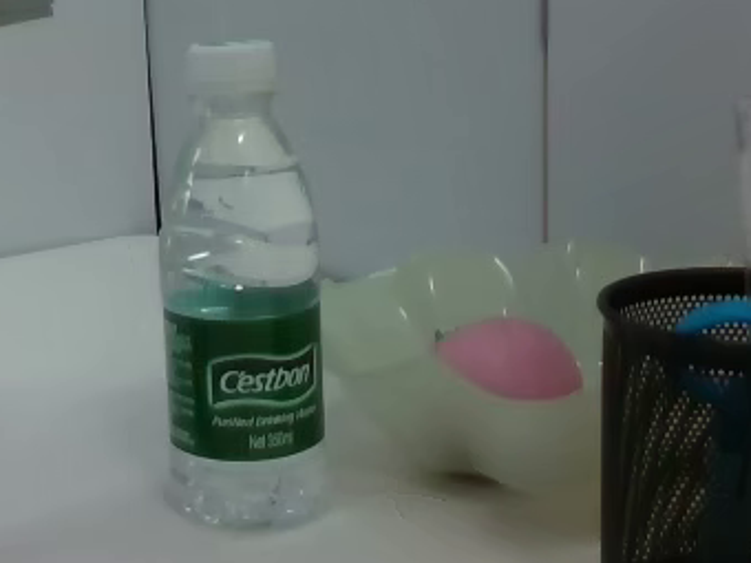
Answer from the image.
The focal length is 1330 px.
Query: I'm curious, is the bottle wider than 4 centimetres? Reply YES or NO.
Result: YES
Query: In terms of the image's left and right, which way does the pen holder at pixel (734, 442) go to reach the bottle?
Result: left
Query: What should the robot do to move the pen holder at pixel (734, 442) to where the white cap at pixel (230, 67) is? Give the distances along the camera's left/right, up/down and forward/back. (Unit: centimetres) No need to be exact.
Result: left 13, up 11, forward 11
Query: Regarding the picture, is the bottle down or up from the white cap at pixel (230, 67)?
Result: down
